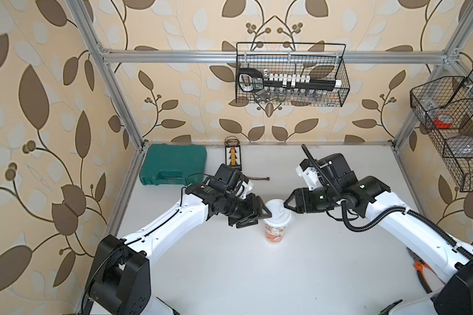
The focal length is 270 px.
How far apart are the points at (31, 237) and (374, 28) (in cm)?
115.7
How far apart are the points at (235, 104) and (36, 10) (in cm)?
65.7
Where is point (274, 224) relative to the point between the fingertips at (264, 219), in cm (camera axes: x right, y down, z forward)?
3.0, 1.3, -1.3
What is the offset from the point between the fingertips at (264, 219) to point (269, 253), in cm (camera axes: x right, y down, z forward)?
2.0, 13.3, 10.6
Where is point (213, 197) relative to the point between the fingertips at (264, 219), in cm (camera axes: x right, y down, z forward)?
-12.3, -8.7, -20.9
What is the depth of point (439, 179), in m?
1.01
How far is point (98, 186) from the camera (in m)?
0.97
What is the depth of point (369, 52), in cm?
93.5
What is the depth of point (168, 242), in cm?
50.6
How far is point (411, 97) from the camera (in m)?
0.89
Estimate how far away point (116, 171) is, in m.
1.03
